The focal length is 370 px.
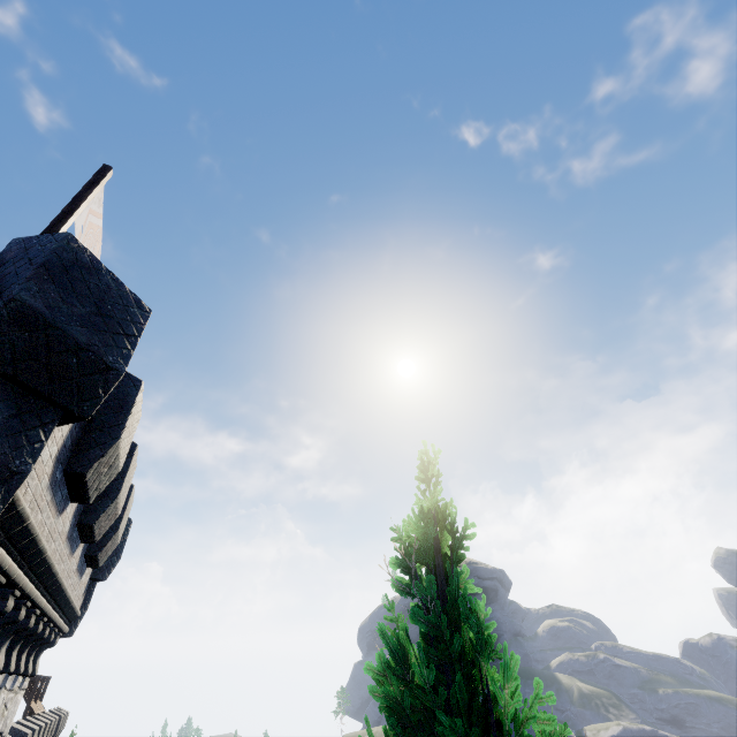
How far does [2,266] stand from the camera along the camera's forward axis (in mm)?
4277

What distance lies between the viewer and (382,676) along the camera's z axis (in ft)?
7.56

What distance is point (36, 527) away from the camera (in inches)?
182

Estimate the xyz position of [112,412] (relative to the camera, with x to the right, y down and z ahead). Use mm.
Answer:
(-4188, 725, 6023)

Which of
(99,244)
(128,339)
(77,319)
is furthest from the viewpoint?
(99,244)

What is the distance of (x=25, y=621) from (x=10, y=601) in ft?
6.22

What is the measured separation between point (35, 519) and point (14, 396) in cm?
205

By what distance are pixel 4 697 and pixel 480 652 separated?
10.5 m

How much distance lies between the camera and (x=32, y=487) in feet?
14.1

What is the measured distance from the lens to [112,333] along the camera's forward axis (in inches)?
181

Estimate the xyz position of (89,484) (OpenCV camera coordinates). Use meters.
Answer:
(-4.34, 1.80, 5.73)

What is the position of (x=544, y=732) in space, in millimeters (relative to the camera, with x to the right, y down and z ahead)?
(1062, 2204, 2229)

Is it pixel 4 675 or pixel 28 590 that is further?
pixel 4 675

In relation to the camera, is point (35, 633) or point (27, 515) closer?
point (27, 515)

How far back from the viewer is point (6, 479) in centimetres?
351

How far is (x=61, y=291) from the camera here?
4.08 meters

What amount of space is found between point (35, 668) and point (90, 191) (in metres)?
10.8

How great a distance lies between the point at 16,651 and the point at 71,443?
5008 millimetres

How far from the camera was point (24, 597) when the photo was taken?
5605 millimetres

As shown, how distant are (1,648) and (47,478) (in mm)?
3901

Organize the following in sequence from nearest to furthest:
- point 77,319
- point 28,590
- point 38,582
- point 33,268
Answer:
point 33,268
point 77,319
point 28,590
point 38,582

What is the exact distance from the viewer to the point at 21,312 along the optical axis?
3.68 meters
